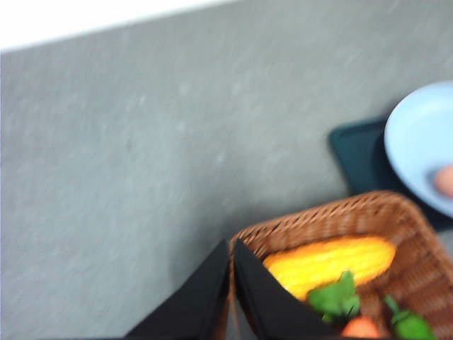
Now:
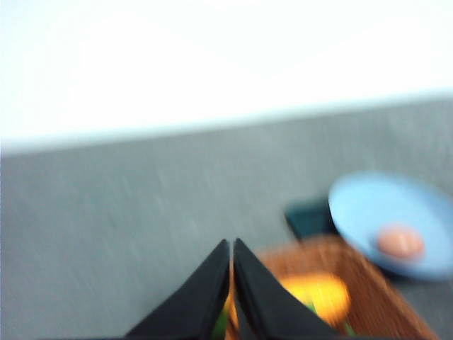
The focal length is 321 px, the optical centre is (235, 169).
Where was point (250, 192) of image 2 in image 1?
[288, 112]
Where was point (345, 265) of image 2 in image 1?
[395, 223]
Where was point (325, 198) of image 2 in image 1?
[381, 119]
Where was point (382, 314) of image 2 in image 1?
[430, 285]
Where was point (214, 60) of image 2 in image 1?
out of view
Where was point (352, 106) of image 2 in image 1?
out of view
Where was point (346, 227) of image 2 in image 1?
[402, 161]
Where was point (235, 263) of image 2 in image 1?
on the gripper
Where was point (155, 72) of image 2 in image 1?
out of view
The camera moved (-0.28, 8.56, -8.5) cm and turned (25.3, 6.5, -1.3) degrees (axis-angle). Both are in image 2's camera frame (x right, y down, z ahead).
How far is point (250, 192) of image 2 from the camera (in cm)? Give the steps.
Same point in image 1: (288, 112)
Lens distortion: small
With the camera's turn undone = (288, 112) rotated by (-25.3, -6.5, 1.3) degrees = (251, 257)
Parallax in y = 257 - 192 = 65 px
Pixels from centre = 257 - 169 = 88 px
Depth = (focal length * move down - pixels from centre * move ahead) / parallax = (321 * 8.56 - 88 * (-8.5)) / 65 = (2747.76 - (-748)) / 65 = 3495.76 / 65 = 53.8 cm
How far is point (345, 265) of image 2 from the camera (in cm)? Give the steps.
Same point in image 1: (395, 223)
Lens distortion: small
With the camera's turn undone = (395, 223) rotated by (-25.3, -6.5, 1.3) degrees = (374, 388)
Parallax in y = 388 - 265 = 123 px
Pixels from centre = 388 - 169 = 219 px
Depth = (focal length * move down - pixels from centre * move ahead) / parallax = (321 * 8.56 - 219 * (-8.5)) / 123 = (2747.76 - (-1861.5)) / 123 = 4609.26 / 123 = 37.5 cm
